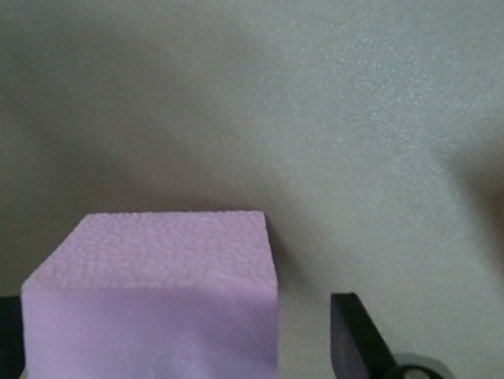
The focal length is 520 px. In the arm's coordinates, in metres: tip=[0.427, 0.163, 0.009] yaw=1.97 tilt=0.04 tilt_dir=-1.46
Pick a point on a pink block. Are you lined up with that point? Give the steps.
Pink block: pixel (150, 311)
Where the gripper would land: (178, 302)
Error right in the picture ≈ -0.001 m
Error up in the picture ≈ 0.021 m
Picture right, in the arm's axes = (cos(yaw), sin(yaw)) = (cos(1.97), sin(1.97)) = (-0.389, 0.921)
Picture up, in the arm's axes = (-sin(yaw), cos(yaw)) = (-0.921, -0.389)
Move = error right × picture right + error up × picture up = -0.001 × (-0.389, 0.921) + 0.021 × (-0.921, -0.389) = (-0.019, -0.009) m
New position = tip + move = (0.427, 0.163) + (-0.019, -0.009) = (0.408, 0.154) m
Length of the move = √((-0.019)² + (-0.009)²) = 0.021 m
Lined up (within 0.02 m)? 0.021 ≥ 0.02, so no
